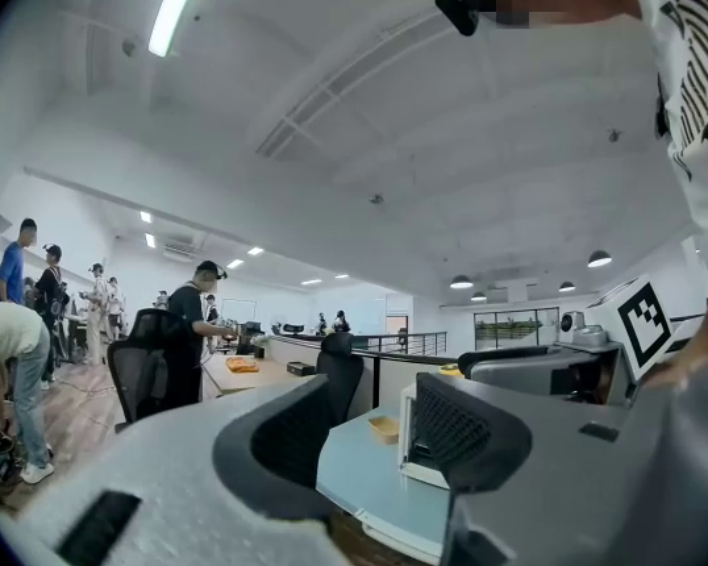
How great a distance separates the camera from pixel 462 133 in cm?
205.0

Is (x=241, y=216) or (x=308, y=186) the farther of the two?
(x=308, y=186)

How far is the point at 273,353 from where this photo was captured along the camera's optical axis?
215.6 cm

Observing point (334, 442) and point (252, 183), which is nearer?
point (334, 442)

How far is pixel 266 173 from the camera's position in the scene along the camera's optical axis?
99.13 inches

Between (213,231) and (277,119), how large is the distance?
1536mm

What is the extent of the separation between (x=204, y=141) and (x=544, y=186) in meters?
5.351

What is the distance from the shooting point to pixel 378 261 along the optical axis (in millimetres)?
4193

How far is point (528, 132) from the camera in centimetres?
169.6

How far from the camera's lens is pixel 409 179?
3069 millimetres

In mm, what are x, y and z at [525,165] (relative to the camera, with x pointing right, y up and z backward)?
(2695, 1880, -2213)

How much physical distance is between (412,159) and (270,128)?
6.695 ft

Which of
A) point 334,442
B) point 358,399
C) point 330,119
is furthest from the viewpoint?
point 330,119

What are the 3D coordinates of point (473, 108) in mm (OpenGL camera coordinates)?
(1395, 2111, -1666)

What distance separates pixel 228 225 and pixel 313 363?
6.367ft

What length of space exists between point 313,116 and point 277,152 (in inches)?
31.66

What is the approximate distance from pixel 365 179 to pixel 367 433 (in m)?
3.434

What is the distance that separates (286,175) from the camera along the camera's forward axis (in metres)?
2.726

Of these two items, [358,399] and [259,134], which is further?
[259,134]

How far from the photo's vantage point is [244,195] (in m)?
2.334

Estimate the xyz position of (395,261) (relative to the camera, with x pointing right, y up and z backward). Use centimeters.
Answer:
(97.0, 51.2, -458.1)

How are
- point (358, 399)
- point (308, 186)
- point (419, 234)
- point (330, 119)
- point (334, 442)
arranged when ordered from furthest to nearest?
1. point (419, 234)
2. point (308, 186)
3. point (330, 119)
4. point (358, 399)
5. point (334, 442)

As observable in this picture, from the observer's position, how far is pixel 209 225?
2.060 metres
